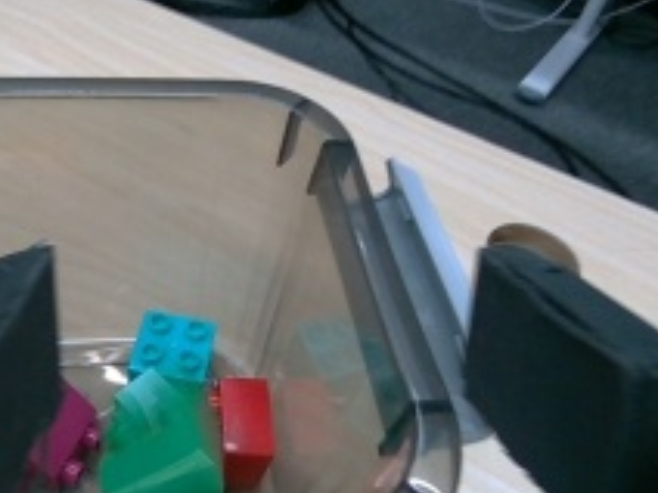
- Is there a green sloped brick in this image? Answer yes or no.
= yes
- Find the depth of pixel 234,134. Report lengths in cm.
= 24.0
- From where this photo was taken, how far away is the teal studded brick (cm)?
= 27.6
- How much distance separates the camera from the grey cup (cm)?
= not in this picture
